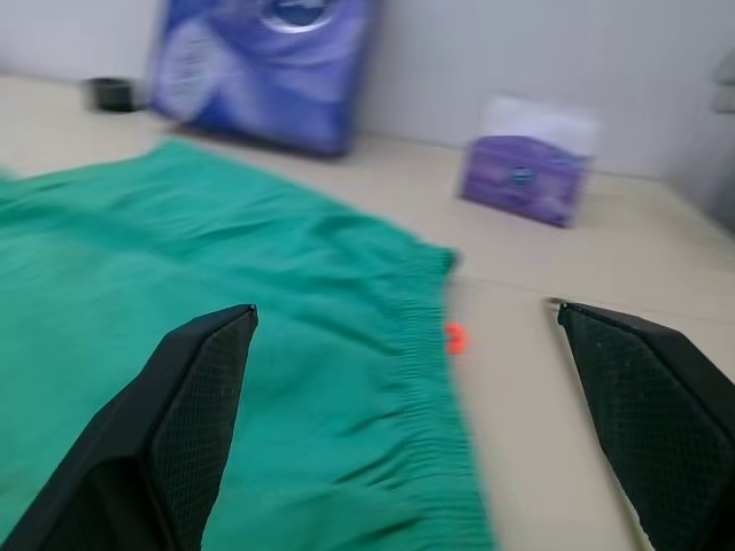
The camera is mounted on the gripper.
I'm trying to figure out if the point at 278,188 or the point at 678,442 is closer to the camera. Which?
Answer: The point at 678,442
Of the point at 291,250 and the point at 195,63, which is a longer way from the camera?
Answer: The point at 195,63
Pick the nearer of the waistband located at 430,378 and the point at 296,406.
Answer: The point at 296,406
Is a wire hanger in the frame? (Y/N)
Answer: N
